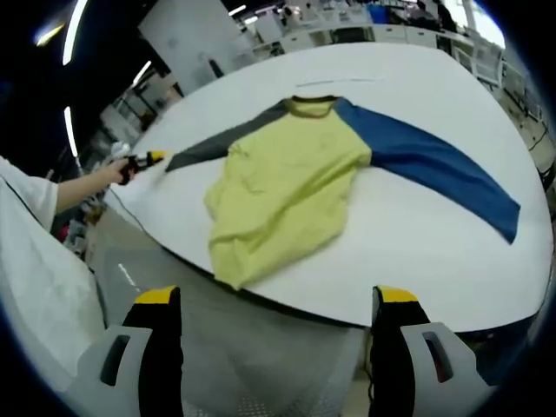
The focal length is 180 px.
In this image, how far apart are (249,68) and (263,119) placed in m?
0.86

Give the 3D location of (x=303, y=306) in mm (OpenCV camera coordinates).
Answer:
(34, 117, 197)

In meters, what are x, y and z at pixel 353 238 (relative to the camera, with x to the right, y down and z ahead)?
(0.097, 0.038, 0.215)

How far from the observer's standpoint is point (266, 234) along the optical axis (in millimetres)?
249

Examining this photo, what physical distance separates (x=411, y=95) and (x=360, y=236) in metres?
0.39

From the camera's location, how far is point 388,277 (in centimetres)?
17.3

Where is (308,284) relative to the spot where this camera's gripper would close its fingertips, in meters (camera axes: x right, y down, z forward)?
(0.030, 0.037, 0.082)

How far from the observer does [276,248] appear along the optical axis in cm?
23.2

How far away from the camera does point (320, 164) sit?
0.27 metres

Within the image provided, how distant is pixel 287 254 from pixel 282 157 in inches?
7.39

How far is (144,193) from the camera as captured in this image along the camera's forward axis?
0.57 metres

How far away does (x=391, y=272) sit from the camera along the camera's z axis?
0.571 feet

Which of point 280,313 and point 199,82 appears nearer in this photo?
point 280,313

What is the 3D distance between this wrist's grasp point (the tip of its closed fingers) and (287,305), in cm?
10.2

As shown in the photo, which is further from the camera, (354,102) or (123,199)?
(123,199)

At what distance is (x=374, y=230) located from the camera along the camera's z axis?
20.7 cm

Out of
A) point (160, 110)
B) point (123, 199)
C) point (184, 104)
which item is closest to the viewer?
point (123, 199)

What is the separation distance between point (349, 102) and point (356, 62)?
0.36m

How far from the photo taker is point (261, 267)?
0.765 ft

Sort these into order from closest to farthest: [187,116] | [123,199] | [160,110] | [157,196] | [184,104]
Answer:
[157,196]
[123,199]
[187,116]
[184,104]
[160,110]

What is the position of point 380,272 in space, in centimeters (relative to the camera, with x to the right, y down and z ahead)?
(12.1, 7.4, 18.1)

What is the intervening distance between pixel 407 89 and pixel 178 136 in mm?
875

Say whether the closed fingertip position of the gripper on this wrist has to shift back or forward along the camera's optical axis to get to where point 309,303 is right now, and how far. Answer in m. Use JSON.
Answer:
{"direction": "forward", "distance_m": 0.069}

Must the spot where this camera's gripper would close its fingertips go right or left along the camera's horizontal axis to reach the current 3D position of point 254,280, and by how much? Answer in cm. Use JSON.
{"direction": "left", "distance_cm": 3.9}

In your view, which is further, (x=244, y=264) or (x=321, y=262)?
(x=244, y=264)

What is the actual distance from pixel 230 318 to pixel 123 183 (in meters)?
0.53

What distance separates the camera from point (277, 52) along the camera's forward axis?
104.99 inches
